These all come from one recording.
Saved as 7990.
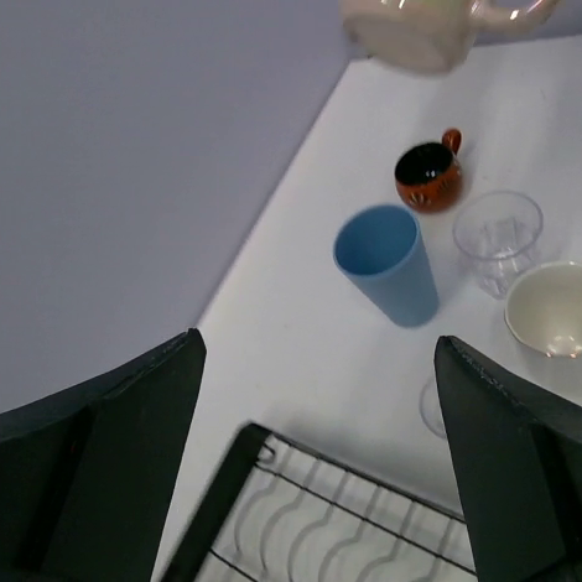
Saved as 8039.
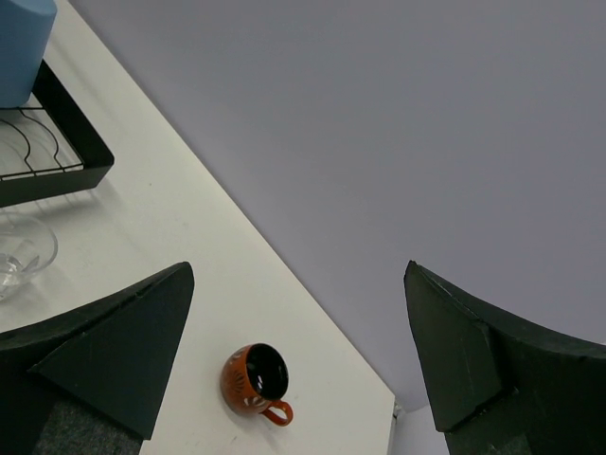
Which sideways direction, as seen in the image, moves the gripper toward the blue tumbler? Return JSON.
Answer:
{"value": "left"}
